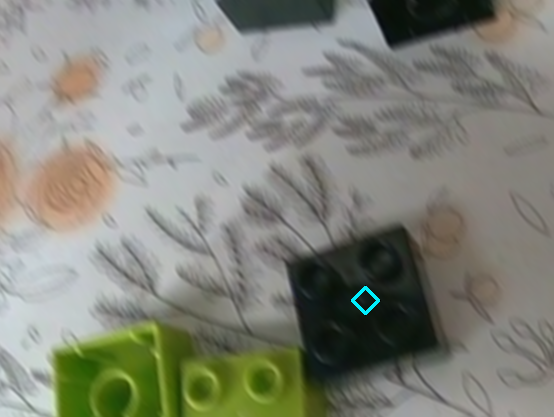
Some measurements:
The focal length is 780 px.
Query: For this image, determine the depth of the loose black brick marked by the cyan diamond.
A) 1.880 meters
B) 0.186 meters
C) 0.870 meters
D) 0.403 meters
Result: B)
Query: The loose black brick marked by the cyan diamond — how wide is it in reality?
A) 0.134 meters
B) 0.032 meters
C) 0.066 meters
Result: B)
